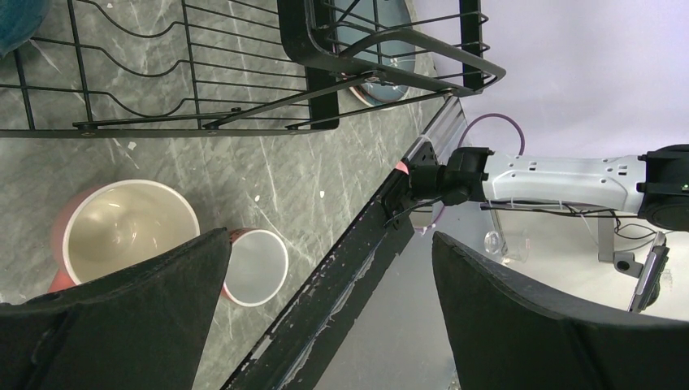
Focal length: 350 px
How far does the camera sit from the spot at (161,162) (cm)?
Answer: around 33.6 cm
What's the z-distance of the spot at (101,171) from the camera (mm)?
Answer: around 299 mm
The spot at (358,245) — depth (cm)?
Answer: around 55.2 cm
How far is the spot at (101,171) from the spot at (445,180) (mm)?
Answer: around 471 mm
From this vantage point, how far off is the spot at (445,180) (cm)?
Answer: around 58.1 cm
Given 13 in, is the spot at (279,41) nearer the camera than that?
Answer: no
